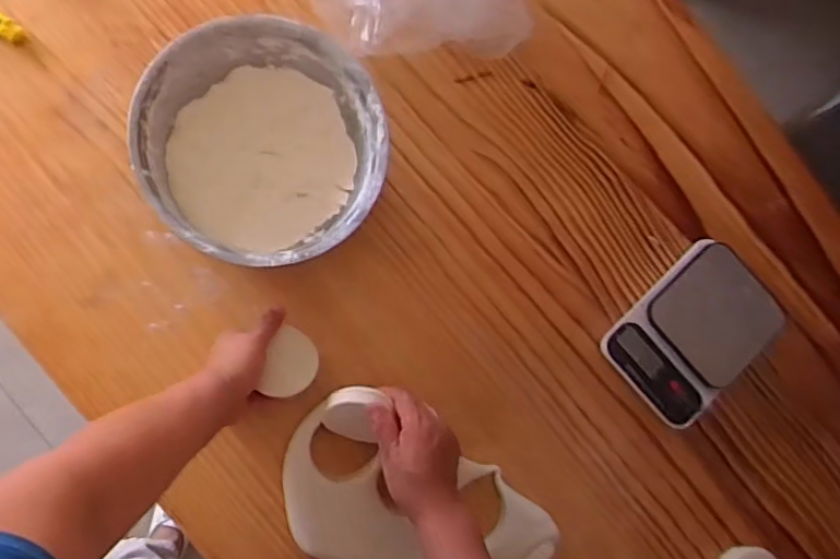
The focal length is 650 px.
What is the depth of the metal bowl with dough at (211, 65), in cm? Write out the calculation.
Edge pixels: (128, 140), (389, 140)
True size: about 27.1 cm
Apparent size = 389 - 128 = 261 px
Distance = focal length * true size / apparent size = 650 * 27.1 / 261 = 67.5 cm
